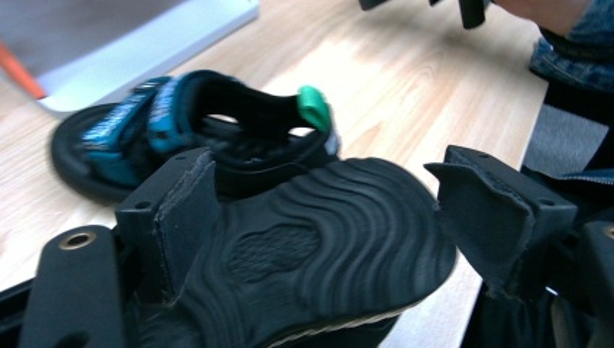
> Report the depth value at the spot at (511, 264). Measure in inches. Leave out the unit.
3
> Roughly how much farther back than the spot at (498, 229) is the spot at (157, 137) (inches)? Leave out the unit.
3
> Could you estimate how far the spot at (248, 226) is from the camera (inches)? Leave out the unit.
6
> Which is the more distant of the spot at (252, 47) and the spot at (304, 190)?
spot at (252, 47)
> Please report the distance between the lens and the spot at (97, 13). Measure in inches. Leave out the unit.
12
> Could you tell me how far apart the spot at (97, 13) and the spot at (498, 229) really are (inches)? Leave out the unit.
15
